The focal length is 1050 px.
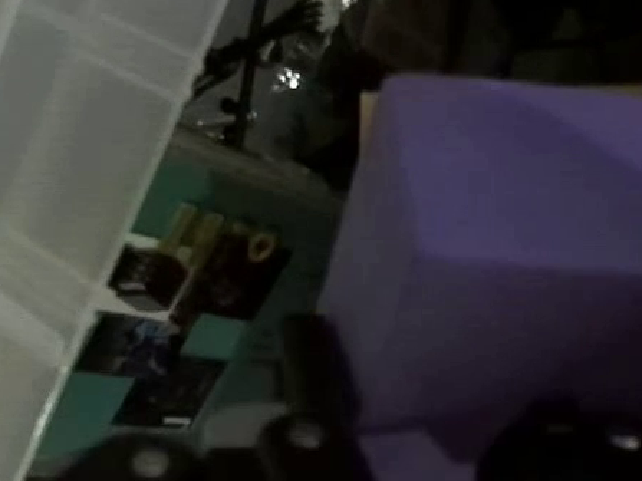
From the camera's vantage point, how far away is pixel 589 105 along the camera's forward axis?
153mm

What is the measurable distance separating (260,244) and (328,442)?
0.411 ft

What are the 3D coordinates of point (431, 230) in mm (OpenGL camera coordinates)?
(13, 1, -126)

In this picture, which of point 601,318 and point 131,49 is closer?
point 601,318

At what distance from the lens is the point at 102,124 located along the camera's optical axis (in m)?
0.174

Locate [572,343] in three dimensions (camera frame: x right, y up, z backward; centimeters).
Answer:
(3.1, -1.3, -13.3)

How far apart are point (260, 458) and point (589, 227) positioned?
4.8cm

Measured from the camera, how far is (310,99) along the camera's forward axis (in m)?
0.274

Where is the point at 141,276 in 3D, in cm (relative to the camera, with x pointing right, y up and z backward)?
(-3.9, -0.8, -22.4)

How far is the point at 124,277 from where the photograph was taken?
0.221m

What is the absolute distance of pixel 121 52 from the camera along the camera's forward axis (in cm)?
17.4

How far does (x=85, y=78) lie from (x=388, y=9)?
0.124m

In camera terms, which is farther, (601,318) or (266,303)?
(266,303)

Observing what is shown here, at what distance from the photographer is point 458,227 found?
0.127m

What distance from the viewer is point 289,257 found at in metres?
0.257

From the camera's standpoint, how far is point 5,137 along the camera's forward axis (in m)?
0.186

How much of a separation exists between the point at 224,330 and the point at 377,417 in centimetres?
11.7

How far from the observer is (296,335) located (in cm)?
15.8

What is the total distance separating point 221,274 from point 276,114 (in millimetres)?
50

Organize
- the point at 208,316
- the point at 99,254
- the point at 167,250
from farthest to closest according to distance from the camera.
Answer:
1. the point at 208,316
2. the point at 167,250
3. the point at 99,254

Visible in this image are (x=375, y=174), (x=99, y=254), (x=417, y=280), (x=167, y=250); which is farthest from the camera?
(x=167, y=250)

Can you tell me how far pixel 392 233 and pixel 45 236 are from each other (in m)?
0.071
